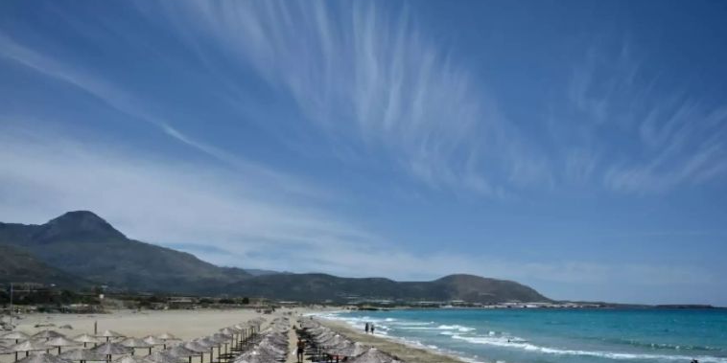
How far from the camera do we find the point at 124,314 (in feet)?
240

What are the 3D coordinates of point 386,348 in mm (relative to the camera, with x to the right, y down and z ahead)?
(1539, 11048, 39324)

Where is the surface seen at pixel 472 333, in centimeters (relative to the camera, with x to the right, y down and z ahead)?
(1150, 1618, 6340)

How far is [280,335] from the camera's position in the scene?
3235cm

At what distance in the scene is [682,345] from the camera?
4875 cm

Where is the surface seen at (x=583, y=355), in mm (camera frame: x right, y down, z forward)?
(13893, 11047, 38096)

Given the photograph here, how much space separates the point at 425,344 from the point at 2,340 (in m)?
30.5

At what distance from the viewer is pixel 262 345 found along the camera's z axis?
23940mm

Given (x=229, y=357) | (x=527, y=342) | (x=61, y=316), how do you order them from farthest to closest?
1. (x=61, y=316)
2. (x=527, y=342)
3. (x=229, y=357)

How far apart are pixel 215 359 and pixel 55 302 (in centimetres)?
5842

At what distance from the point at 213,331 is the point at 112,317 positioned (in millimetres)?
24619

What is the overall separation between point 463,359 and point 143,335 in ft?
74.6

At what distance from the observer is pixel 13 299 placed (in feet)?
230

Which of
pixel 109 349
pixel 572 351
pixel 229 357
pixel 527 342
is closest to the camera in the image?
pixel 109 349

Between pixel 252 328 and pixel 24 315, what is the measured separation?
95.8 feet

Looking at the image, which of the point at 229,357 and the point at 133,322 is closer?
the point at 229,357

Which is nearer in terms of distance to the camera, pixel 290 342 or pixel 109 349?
pixel 109 349

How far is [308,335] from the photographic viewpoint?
124 feet

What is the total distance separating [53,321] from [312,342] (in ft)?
111

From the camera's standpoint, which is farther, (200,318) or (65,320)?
(200,318)

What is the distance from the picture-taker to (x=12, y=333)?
2876 cm

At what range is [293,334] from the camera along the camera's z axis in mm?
51909

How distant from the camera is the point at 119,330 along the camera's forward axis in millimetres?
46889
